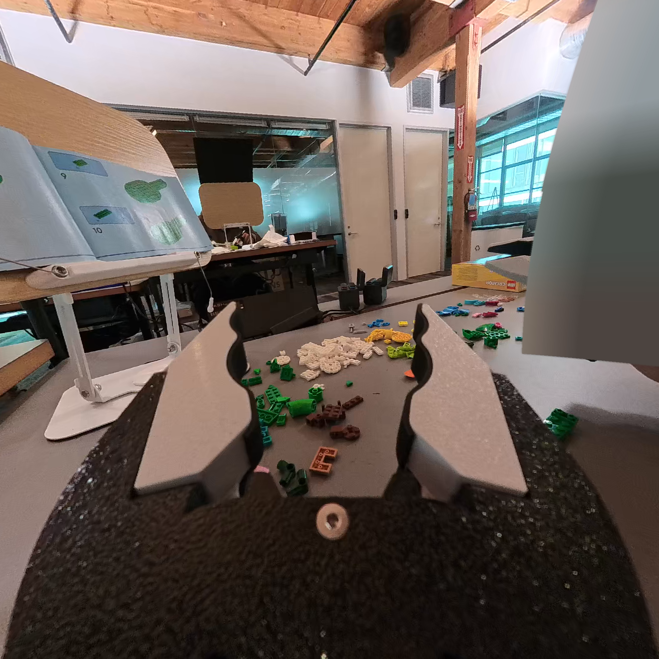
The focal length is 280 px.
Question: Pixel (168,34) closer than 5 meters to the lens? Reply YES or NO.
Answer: YES

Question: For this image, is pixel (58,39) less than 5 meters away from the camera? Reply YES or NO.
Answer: YES

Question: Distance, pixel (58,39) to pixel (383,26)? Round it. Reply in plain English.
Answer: Somewhere around 3.7 meters.

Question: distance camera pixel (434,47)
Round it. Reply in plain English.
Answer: Its depth is about 3.4 meters.

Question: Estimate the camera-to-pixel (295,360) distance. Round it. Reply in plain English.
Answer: It's roughly 0.4 meters from the lens.

